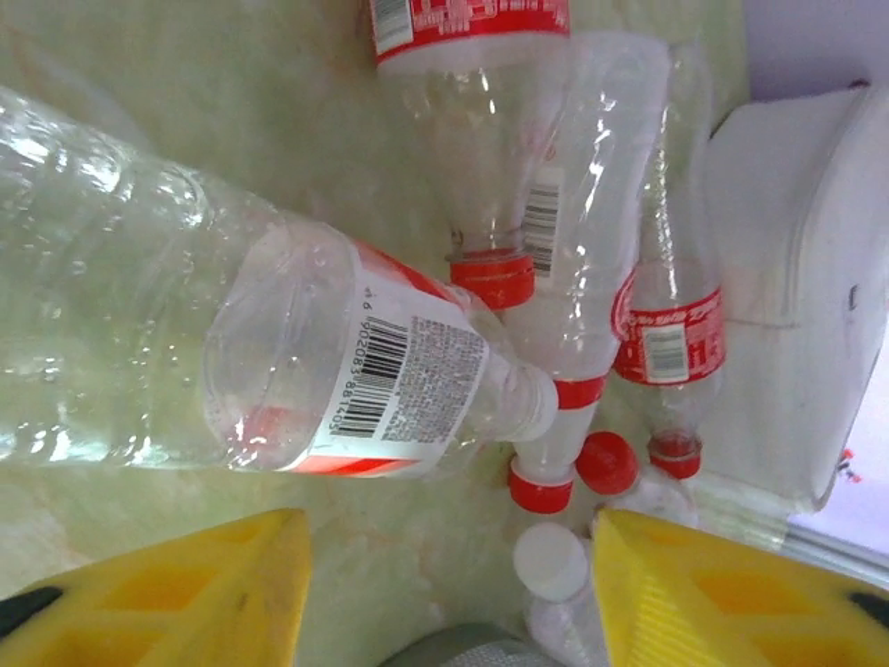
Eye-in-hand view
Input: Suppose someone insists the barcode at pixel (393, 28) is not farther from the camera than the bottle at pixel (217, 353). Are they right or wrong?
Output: wrong
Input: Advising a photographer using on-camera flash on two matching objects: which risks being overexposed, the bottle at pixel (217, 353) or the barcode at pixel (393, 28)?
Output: the bottle
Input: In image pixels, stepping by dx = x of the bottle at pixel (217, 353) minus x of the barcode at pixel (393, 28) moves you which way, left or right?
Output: left
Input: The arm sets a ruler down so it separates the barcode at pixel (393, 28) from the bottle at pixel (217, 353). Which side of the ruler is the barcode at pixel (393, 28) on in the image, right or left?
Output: right
